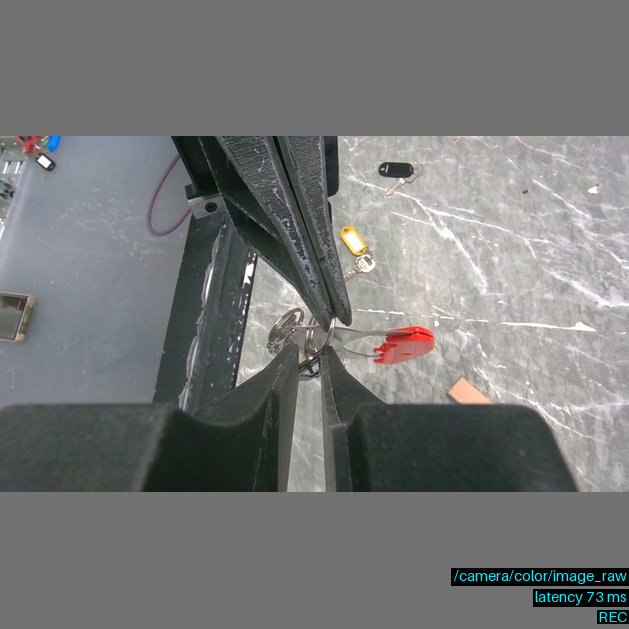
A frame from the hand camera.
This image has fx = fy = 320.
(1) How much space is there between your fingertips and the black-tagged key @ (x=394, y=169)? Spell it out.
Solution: forty centimetres
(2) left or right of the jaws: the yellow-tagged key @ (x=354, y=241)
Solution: right
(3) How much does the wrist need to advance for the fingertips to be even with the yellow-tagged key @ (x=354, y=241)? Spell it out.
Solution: twenty-eight centimetres
